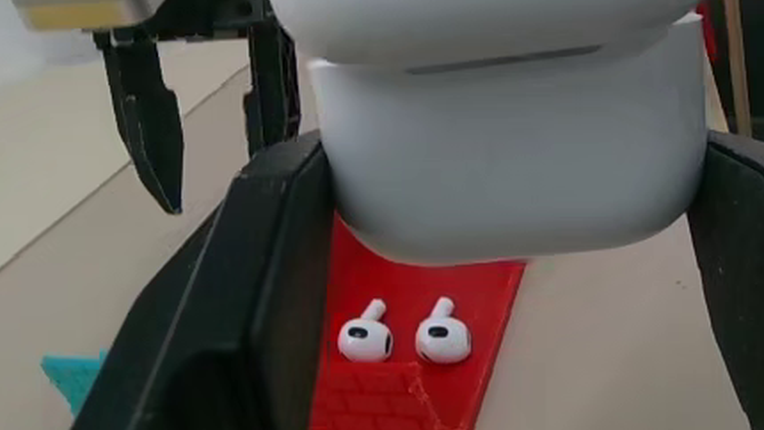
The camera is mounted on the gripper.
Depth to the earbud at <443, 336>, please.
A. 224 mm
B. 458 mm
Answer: A.
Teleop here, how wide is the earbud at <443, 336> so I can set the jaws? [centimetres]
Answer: 1.6 cm
